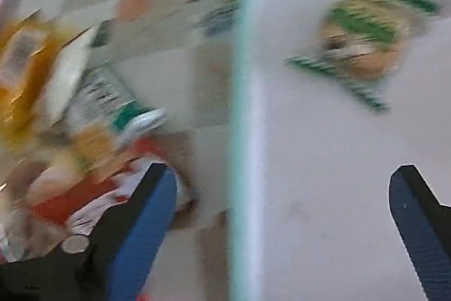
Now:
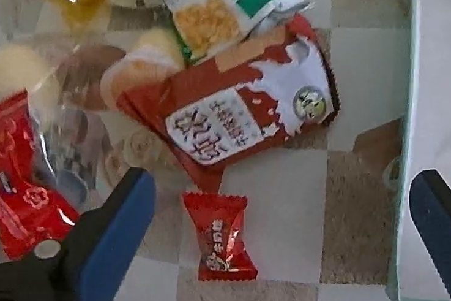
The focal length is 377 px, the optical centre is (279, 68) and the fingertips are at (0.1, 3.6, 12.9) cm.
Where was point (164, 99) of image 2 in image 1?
[67, 205]
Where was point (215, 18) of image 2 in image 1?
[98, 138]
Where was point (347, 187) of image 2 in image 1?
[217, 255]
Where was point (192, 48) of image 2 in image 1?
[89, 161]
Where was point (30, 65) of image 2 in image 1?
out of view
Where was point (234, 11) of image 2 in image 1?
[109, 132]
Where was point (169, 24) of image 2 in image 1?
[73, 143]
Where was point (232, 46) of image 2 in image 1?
[109, 161]
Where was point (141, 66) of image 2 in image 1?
[51, 182]
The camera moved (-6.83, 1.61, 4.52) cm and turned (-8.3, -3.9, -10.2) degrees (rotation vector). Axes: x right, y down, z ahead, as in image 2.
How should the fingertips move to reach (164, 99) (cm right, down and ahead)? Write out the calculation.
Same point in image 1: (67, 205)
Lens distortion: too large to triangulate
Depth ≈ 14.6 cm
Right of the camera = (x − centre x) × depth / focal length = (164 − 279) × 14.6 / 377 = -4.5 cm
Down from the camera = (y − centre y) × depth / focal length = (99 − 68) × 14.6 / 377 = 1.2 cm
From the fingertips = (right, down, depth) − fingertips = (-4.5, 1.2, 14.6) − (0.1, 3.6, 12.9) = (-4.6, -2.4, 1.7) cm
Between the fingers? no
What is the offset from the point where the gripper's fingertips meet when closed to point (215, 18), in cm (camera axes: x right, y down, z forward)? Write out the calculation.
Same point in image 1: (98, 138)
Lens distortion: too large to triangulate
Depth ≈ 17.2 cm
Right of the camera = (x − centre x) × depth / focal length = (215 − 279) × 17.2 / 377 = -2.9 cm
Down from the camera = (y − centre y) × depth / focal length = (18 − 68) × 17.2 / 377 = -2.3 cm
From the fingertips = (right, down, depth) − fingertips = (-2.9, -2.3, 17.2) − (0.1, 3.6, 12.9) = (-3.0, -5.9, 4.3) cm
Between the fingers? no
